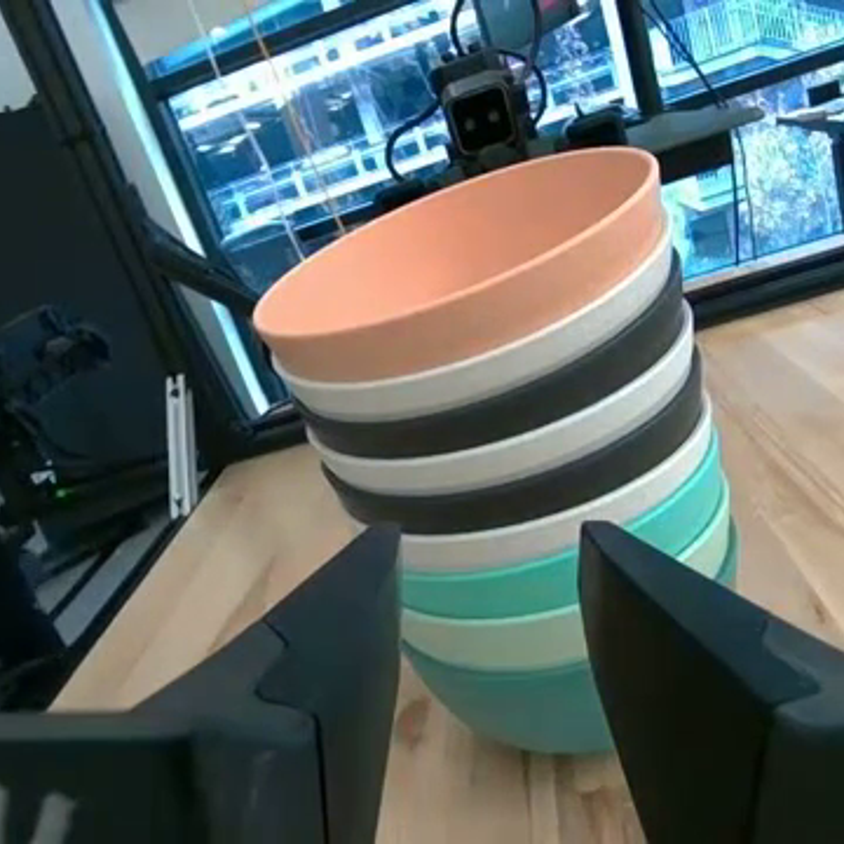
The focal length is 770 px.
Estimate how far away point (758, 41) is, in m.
3.552
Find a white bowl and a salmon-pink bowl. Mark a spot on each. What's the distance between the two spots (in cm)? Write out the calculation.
White bowl: at (404, 397), depth ≈ 22.7 cm
Salmon-pink bowl: at (502, 291), depth ≈ 20.9 cm
Difference in the image plane ≈ 3.9 cm
Depth difference = 22.7 − 20.9 = 1.8 cm
Straight-line distance = √(difference in the image plane² + depth difference²) = √(3.9² + 1.8²) = 4.3 cm
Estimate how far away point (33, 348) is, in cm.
94.7
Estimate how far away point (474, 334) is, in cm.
21.3
